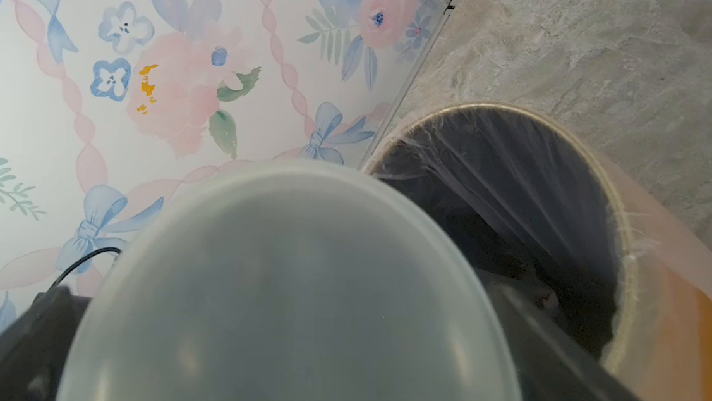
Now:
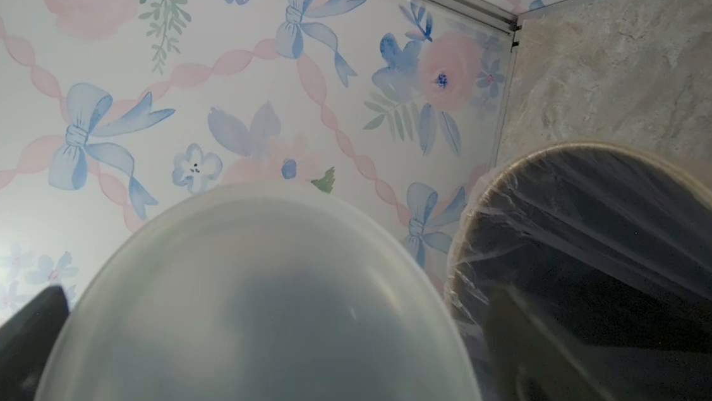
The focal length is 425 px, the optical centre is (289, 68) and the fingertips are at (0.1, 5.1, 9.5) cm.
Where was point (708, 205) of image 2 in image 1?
[597, 178]
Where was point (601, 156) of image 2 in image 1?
[522, 122]
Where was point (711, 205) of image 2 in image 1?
[600, 179]
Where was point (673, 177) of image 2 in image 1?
[578, 152]
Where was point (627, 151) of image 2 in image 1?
[549, 123]
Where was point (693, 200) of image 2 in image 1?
[586, 173]
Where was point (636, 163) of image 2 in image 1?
[550, 134]
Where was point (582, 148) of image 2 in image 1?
[510, 111]
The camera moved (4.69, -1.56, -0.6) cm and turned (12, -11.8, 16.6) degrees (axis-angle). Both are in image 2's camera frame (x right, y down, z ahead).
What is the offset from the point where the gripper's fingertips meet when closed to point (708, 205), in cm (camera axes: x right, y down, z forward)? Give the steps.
In image 1: (597, 178)
Lens distortion: small
Corrected for the turn = (597, 178) rotated by (-12, 11.8, -16.6) degrees = (826, 176)
Parallax in x = 826 − 708 = 118 px
Pixels from centre = 826 − 289 = 537 px
Depth = (focal length × move right − pixels from centre × move ahead) / parallax = (425 × 4.69 − 537 × (-0.6)) / 118 = (1993.25 − (-322.2)) / 118 = 2315.45 / 118 = 19.6 cm
Right of the camera ≈ 19.4 cm
Down from the camera ≈ 5.9 cm
Offset = (right, down, depth) − fingertips = (19.4, 5.9, 19.6) − (0.1, 5.1, 9.5) = (19.3, 0.8, 10.1) cm
Would closing now pinch that exact spot? no
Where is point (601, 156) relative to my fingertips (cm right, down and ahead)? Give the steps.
In image 1: (522, 122)
Lens distortion: small
Corrected for the turn = (522, 122) rotated by (-12, 11.8, -16.6) degrees = (685, 133)
Parallax in x = 685 − 601 = 84 px
Pixels from centre = 685 − 289 = 396 px
Depth = (focal length × move right − pixels from centre × move ahead) / parallax = (425 × 4.69 − 396 × (-0.6)) / 84 = (1993.25 − (-237.6)) / 84 = 2230.85 / 84 = 26.6 cm
Right of the camera ≈ 19.6 cm
Down from the camera ≈ 5.1 cm
Offset = (right, down, depth) − fingertips = (19.6, 5.1, 26.6) − (0.1, 5.1, 9.5) = (19.5, 0.0, 17.1) cm
Would closing now pinch that exact spot? no
